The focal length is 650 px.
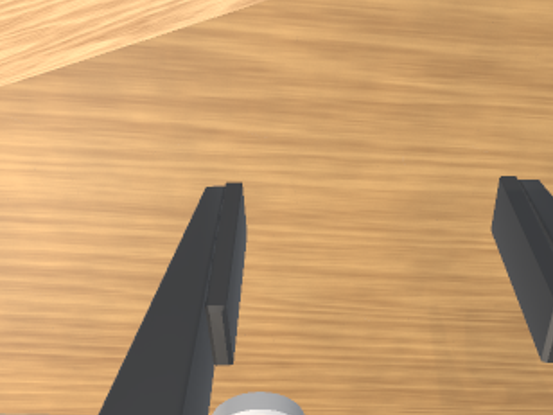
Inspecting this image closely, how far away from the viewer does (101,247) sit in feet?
1.641

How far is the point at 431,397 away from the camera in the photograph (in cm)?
62.6

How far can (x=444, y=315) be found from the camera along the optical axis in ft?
1.840

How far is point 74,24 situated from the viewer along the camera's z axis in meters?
0.392

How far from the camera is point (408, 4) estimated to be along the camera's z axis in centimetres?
39.3

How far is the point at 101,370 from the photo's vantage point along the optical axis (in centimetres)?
58.4

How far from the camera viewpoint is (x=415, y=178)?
1.555 feet
